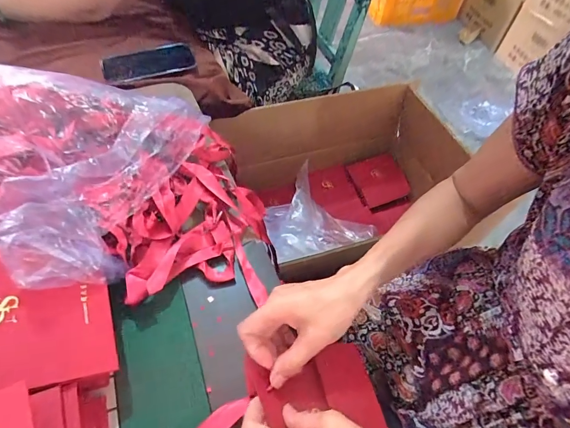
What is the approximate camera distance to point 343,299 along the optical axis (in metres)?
0.327

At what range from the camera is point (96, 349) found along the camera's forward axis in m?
0.315

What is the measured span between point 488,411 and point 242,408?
25.3cm

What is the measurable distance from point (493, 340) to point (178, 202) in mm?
403

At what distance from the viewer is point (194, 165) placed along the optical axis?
0.458 metres

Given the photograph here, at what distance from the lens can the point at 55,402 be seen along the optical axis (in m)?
0.278

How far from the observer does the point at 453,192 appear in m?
0.419

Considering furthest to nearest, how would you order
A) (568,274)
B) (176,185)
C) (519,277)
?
(176,185)
(519,277)
(568,274)

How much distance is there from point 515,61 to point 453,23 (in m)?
0.360

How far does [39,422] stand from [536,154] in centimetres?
46.9

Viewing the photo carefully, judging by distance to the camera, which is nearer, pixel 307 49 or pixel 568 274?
pixel 568 274

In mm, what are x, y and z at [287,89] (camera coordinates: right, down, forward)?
(7, -323, 900)

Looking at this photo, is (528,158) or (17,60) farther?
(17,60)

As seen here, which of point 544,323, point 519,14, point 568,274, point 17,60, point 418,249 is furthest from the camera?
point 519,14

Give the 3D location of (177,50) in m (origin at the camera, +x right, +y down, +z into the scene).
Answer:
(-0.199, -0.302, 0.641)

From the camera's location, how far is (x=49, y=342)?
30.1cm

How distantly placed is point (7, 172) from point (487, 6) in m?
1.936

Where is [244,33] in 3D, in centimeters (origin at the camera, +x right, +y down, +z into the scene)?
(-9.5, -42.9, 82.4)

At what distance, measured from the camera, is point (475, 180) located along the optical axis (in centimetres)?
39.9

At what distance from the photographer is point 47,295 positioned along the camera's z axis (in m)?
0.324

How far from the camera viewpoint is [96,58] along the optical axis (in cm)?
67.1

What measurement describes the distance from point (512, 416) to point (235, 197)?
0.399 m
